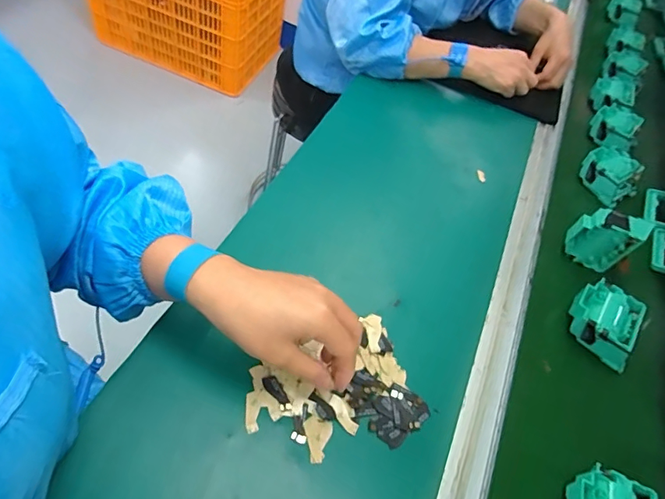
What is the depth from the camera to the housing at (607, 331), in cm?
50.5
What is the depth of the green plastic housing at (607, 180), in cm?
67.1
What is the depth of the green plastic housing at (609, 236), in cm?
56.1
